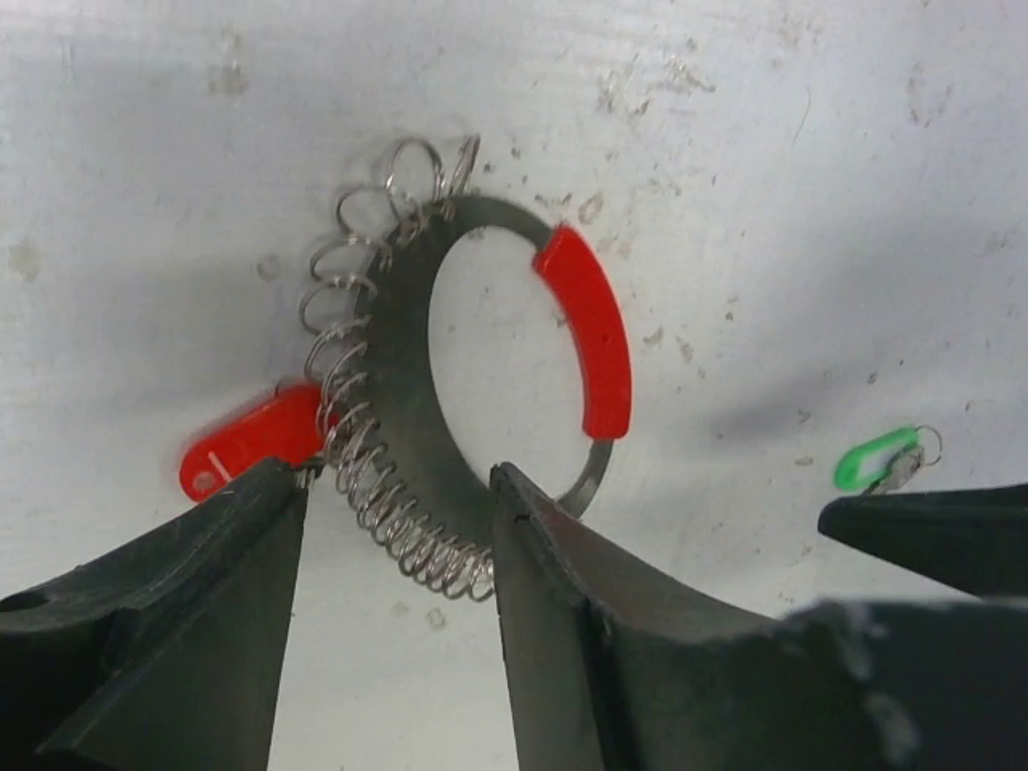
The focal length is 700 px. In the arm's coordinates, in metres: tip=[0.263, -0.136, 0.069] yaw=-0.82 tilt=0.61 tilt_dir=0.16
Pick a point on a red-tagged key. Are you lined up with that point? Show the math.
Red-tagged key: pixel (269, 432)
Going straight down, the gripper lands at: (320, 377)
Error right in the picture ≈ -0.017 m
Error up in the picture ≈ -0.014 m
Picture right, in the arm's axes = (cos(yaw), sin(yaw)) = (cos(-0.82), sin(-0.82)) = (0.682, -0.731)
Picture up, in the arm's axes = (-sin(yaw), cos(yaw)) = (0.731, 0.682)
Move = error right * picture right + error up * picture up = -0.017 * (0.682, -0.731) + (-0.014) * (0.731, 0.682) = (-0.022, 0.003) m
New position = tip + move = (0.263, -0.136) + (-0.022, 0.003) = (0.241, -0.133) m
Length of the move = sqrt((-0.022)^2 + 0.003^2) = 0.022 m
Lined up (within 0.02 m)? 0.022 >= 0.02, so no
